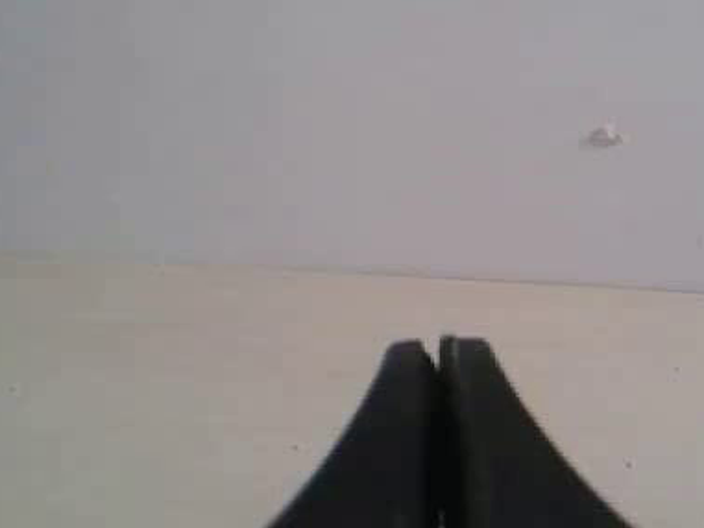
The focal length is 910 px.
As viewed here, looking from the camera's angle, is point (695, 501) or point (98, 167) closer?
point (695, 501)

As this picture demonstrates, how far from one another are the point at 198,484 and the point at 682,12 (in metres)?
0.435

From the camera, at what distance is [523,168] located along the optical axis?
0.666m

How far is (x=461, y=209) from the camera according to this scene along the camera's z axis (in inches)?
26.90

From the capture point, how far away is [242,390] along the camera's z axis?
56.4cm

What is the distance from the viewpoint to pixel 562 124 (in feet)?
2.127

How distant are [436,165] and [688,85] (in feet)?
0.625

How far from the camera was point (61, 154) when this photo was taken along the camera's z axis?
0.677 meters

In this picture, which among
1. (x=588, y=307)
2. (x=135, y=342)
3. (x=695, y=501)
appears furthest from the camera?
(x=588, y=307)

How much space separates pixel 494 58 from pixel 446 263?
167 millimetres

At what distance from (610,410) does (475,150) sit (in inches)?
8.39

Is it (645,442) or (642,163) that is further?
(642,163)

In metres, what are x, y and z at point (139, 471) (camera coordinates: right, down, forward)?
(-0.107, 0.105, 0.494)

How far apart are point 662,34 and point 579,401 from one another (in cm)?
26.2

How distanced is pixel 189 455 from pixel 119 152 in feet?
0.857

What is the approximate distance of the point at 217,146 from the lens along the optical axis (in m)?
0.668

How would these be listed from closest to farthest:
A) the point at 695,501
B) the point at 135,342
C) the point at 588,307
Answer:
the point at 695,501 → the point at 135,342 → the point at 588,307

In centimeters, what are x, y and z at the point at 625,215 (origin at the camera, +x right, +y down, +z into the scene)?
(20.8, -3.7, 68.0)

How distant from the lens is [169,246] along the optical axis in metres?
0.709

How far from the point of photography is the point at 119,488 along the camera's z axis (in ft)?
1.580

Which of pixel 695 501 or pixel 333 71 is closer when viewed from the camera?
pixel 695 501

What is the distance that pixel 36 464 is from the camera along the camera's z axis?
1.637 ft

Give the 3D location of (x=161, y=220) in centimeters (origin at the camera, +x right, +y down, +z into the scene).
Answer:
(-14.2, -3.4, 69.9)
